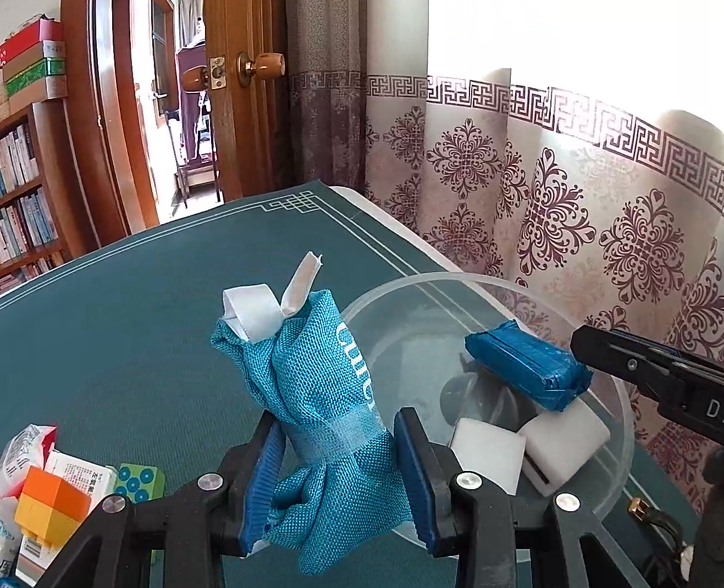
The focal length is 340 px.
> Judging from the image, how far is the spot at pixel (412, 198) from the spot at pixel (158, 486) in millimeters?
741 mm
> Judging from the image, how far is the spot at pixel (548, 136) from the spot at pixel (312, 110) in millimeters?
624 mm
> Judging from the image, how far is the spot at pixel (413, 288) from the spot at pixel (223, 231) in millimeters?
268 mm
